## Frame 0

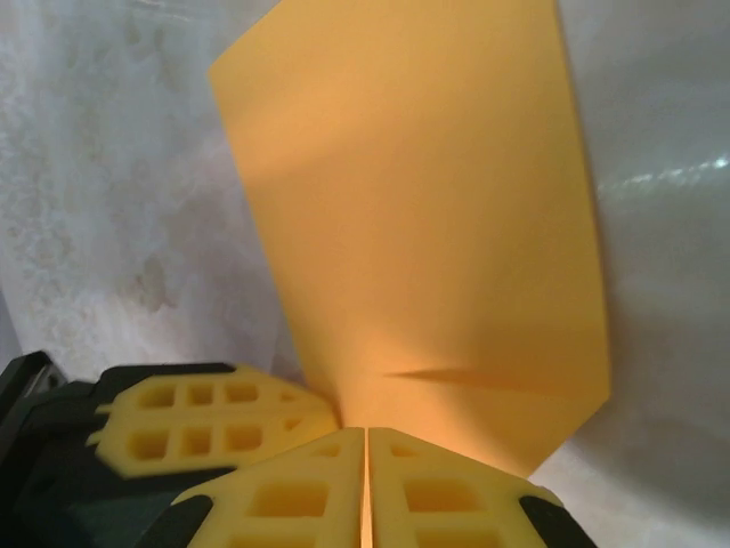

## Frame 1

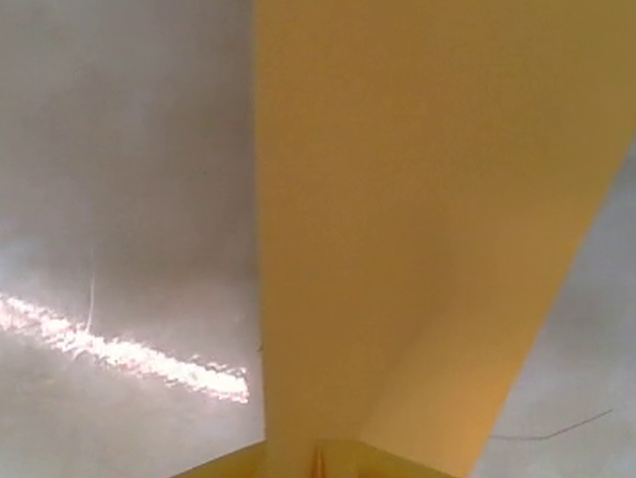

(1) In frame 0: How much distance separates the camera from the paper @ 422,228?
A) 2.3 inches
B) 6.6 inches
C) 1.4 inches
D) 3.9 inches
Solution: D)
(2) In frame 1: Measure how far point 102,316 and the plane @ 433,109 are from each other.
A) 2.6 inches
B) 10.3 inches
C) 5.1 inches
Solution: A)
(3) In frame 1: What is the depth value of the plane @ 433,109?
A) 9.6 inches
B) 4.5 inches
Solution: B)
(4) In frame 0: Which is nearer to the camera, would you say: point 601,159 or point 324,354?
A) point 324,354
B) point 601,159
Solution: B)
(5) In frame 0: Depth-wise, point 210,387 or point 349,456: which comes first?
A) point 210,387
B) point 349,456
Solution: B)
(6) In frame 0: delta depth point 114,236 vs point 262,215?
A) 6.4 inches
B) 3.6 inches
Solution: B)
